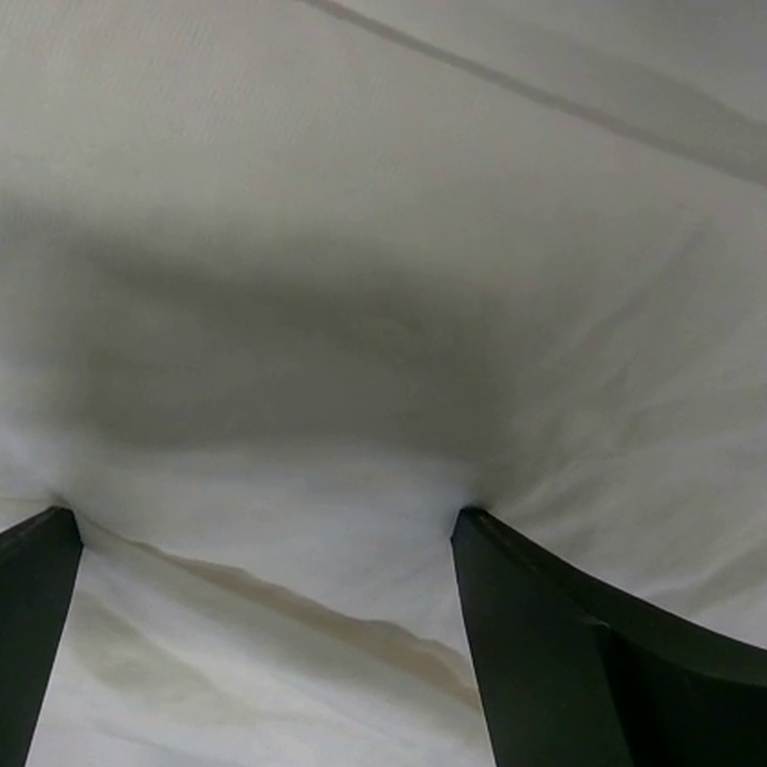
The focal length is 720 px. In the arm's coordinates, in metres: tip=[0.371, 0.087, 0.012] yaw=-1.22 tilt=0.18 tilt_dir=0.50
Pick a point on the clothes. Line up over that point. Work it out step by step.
Clothes: pixel (241, 254)
Where the gripper would land: (263, 523)
Gap right in the image ≈ -0.002 m
Gap up in the image ≈ 0.059 m
Image right, in the arm's axes = (cos(yaw), sin(yaw)) = (cos(-1.22), sin(-1.22)) = (0.344, -0.939)
Image up, in the arm's axes = (-sin(yaw), cos(yaw)) = (0.939, 0.344)
Move = gap right × image right + gap up × image up = -0.002 × (0.344, -0.939) + 0.059 × (0.939, 0.344) = (0.055, 0.022) m
New position = tip + move = (0.371, 0.087) + (0.055, 0.022) = (0.426, 0.109) m
Distance to move = √(0.055² + 0.022²) = 0.059 m
Lined up to begin with (within 0.02 m)? 0.059 ≥ 0.02, so no
